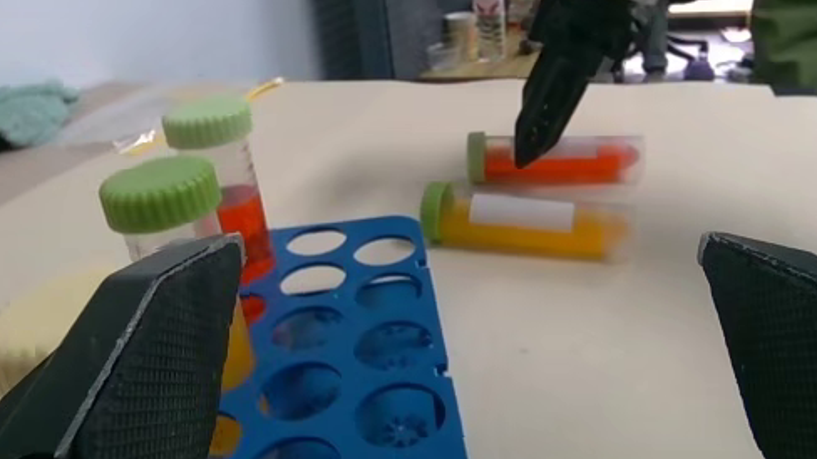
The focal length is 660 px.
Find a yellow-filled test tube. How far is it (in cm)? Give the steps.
Pixel: (464, 216)
Opposite edges: (420, 210), (627, 240)
Size in the image = √((627 - 420)² + (240 - 210)²) = 209 px
True size ≈ 11.3 cm
Distance = focal length · true size / size in the image = 660 · 11.3 / 209 = 35.7 cm
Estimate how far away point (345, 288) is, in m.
0.265
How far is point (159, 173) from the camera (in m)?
0.196
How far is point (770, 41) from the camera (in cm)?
82.1
